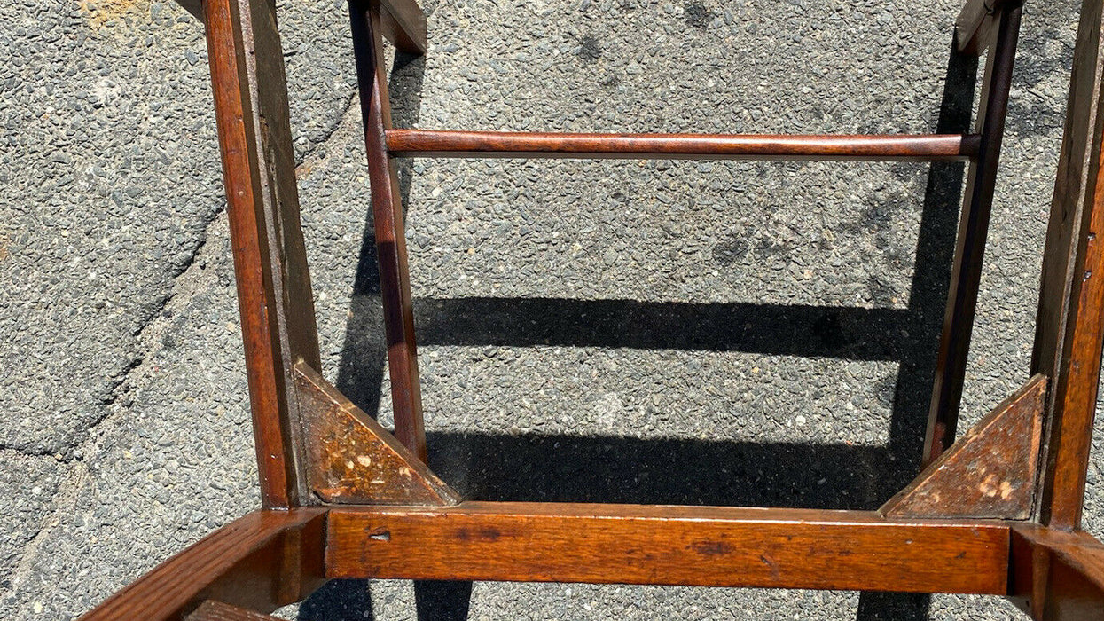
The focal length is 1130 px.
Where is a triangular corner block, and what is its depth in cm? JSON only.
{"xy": [983, 467], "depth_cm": 60.7}
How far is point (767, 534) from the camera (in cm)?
57.4
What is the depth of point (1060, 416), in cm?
59.7
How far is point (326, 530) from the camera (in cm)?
60.5
